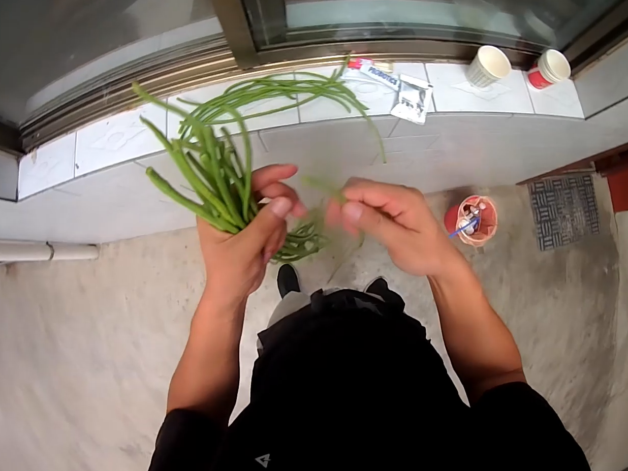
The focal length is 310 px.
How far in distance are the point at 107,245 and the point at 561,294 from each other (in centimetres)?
286.9

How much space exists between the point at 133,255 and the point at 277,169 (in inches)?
69.66

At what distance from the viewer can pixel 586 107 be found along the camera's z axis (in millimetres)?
506

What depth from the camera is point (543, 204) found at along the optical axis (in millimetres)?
1536

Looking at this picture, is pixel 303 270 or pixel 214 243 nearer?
pixel 214 243

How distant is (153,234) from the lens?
5.761ft

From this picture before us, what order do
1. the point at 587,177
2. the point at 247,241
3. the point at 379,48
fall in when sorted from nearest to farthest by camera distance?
the point at 247,241, the point at 379,48, the point at 587,177

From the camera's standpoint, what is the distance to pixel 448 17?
499 mm

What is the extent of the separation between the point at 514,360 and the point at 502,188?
145.0 cm

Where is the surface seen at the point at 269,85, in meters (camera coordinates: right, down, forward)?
(-0.083, -0.269, 0.514)

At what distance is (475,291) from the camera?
0.305 meters

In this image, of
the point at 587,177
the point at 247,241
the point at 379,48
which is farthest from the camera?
the point at 587,177

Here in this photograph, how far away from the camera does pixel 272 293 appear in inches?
58.48

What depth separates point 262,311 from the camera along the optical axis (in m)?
1.422

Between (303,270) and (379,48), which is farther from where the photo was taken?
(303,270)

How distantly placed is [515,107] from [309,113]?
43.6 centimetres

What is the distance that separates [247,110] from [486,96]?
47.3cm

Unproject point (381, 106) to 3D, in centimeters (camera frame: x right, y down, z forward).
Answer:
(11.8, -23.2, 51.7)

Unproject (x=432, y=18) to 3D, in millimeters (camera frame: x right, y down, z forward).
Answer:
(236, -452, 499)

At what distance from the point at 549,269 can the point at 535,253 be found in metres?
0.174

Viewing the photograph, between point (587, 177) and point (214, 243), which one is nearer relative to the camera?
point (214, 243)

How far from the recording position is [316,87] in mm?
504

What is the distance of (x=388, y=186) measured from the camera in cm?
26.6
